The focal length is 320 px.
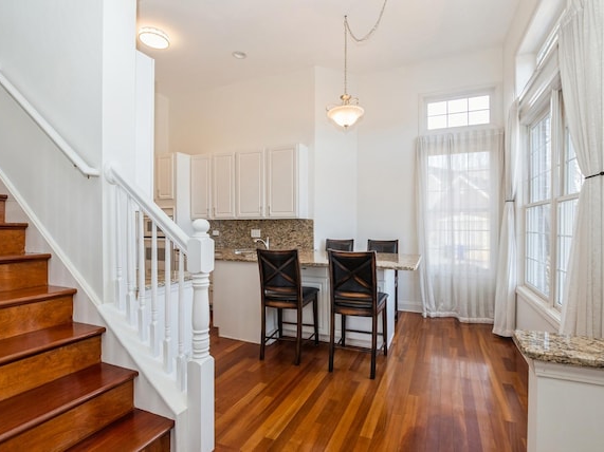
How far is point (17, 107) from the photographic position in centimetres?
204

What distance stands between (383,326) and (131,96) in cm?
275

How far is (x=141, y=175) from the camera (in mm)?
2247

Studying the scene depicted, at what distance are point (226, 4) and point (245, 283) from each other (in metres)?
2.91

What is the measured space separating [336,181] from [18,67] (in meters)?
3.53

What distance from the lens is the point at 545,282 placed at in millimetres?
2938

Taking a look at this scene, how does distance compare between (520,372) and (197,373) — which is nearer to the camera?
(197,373)

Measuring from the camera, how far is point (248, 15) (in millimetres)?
3416

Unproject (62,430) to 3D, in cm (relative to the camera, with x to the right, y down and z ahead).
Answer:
(-101, 87, 136)

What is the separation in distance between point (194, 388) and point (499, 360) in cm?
272

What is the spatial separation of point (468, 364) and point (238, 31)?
14.0 ft

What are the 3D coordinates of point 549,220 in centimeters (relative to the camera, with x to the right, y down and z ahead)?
(222, -5, 279)

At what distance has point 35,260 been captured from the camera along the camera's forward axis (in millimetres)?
1908

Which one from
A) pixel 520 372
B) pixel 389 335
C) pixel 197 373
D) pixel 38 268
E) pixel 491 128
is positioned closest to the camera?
pixel 197 373

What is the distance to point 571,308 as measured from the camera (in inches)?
65.8

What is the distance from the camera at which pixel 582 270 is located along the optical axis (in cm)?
162

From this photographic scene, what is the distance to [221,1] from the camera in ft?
10.5

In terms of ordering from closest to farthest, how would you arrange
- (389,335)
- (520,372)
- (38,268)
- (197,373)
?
(197,373), (38,268), (520,372), (389,335)

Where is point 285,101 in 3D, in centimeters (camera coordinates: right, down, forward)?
(-25, -184, 467)

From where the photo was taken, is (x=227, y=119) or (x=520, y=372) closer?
(x=520, y=372)

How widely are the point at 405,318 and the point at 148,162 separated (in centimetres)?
357

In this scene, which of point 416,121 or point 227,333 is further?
point 416,121

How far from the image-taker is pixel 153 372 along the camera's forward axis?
1.64 m
